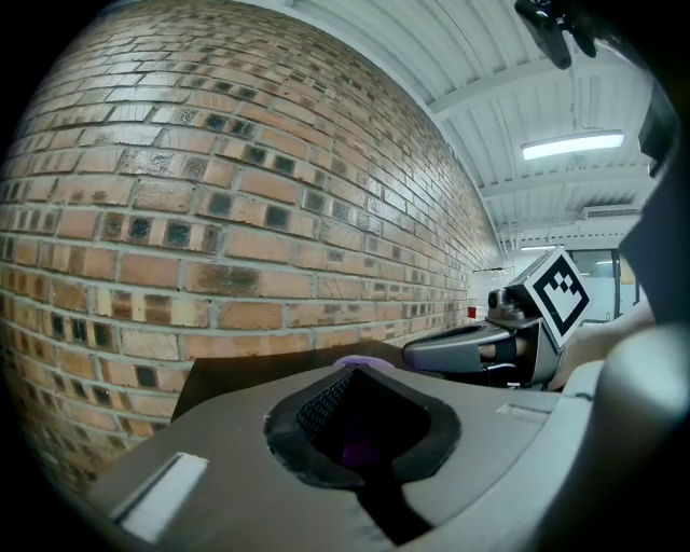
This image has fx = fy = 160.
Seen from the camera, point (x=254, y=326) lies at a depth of 26.0 centimeters.
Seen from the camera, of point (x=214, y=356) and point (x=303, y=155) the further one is point (x=303, y=155).
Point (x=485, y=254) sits 159.1 centimeters from the camera.
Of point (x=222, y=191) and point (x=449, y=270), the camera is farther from point (x=449, y=270).
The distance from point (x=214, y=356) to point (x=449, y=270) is 96.0 centimeters.
